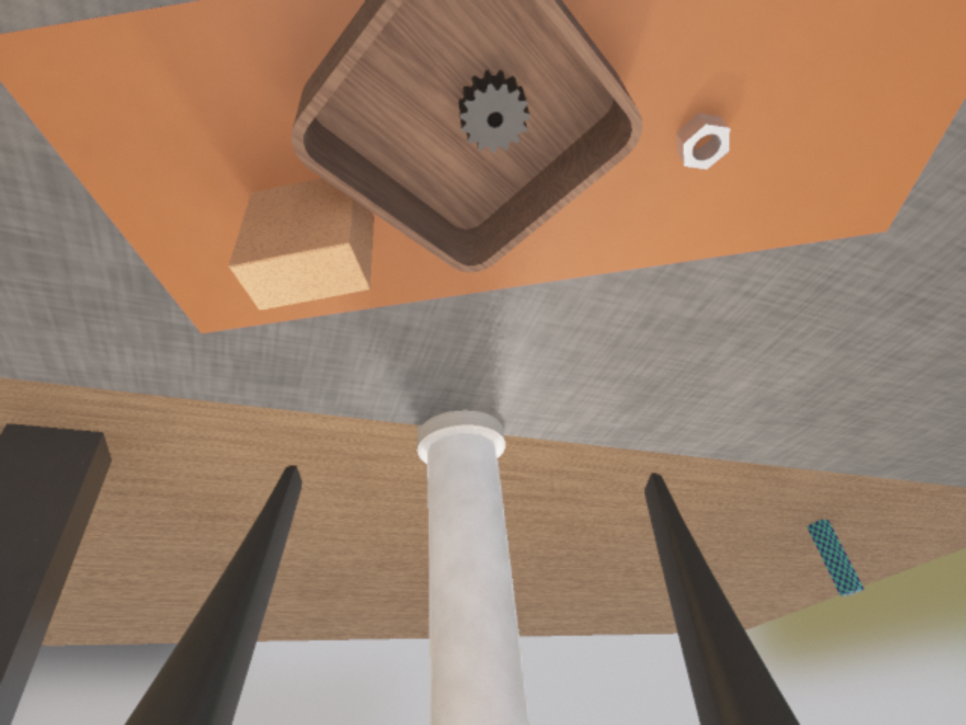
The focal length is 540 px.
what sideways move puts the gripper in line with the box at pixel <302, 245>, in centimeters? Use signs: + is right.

-9.4

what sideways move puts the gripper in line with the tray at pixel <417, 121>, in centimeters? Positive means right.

-3.6

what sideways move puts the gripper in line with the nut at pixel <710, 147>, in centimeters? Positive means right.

13.6

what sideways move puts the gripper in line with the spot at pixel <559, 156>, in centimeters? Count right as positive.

4.5

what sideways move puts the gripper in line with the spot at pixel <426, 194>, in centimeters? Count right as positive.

-3.5

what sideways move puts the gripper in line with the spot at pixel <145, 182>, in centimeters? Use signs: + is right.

-19.5

